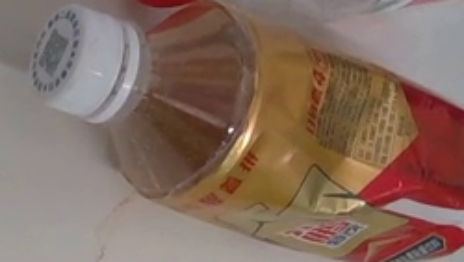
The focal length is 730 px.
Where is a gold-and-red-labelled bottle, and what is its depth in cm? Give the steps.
Position in the image: (266, 134)
Edges: (226, 226), (298, 33)
Size in pixels = sqrt((298 - 226)**2 + (226 - 33)**2) = 206 px
Real size ~ 6.5 cm
Distance from the camera = focal length * real size / size in pixels = 730 * 6.5 / 206 = 23.0 cm
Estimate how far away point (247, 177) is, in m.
0.214
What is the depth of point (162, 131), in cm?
21.2
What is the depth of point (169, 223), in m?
0.258
